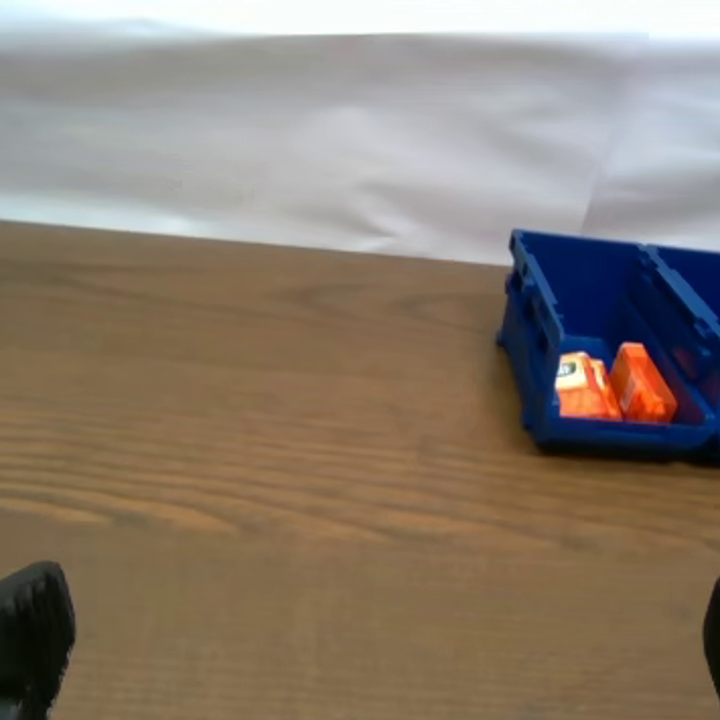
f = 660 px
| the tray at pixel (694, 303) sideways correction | 0.174 m right |
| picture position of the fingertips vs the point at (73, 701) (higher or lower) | higher |
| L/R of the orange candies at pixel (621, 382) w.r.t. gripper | right |
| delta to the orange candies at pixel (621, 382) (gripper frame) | 0.136 m right, 0.120 m down, 0.305 m forward |
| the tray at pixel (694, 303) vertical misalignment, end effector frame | 0.069 m down |
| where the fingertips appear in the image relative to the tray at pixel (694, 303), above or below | below |
